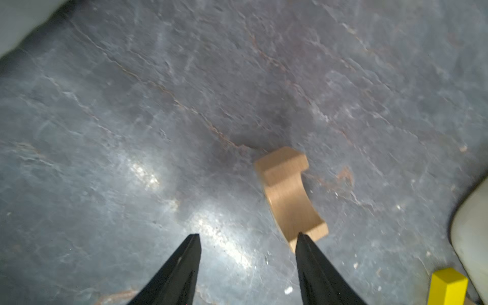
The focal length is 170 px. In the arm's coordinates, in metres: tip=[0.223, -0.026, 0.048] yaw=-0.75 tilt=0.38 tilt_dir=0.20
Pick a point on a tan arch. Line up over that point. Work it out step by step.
Tan arch: pixel (288, 192)
Where the gripper would land: (234, 209)
Offset right in the image: about 0.039 m
Offset up in the image: about 0.013 m
Image right, in the arm's axes = (cos(yaw), sin(yaw)) = (cos(-0.75), sin(-0.75)) = (0.732, -0.682)
Image up, in the arm's axes = (-sin(yaw), cos(yaw)) = (0.682, 0.732)
Move = offset right * image right + offset up * image up = 0.039 * (0.732, -0.682) + 0.013 * (0.682, 0.732) = (0.037, -0.017) m
Goal = tip + move = (0.223, -0.026) + (0.037, -0.017) = (0.260, -0.043) m
Length of the move = sqrt(0.037^2 + (-0.017)^2) = 0.041 m
Already lined up (within 0.02 m)? 0.041 >= 0.02, so no
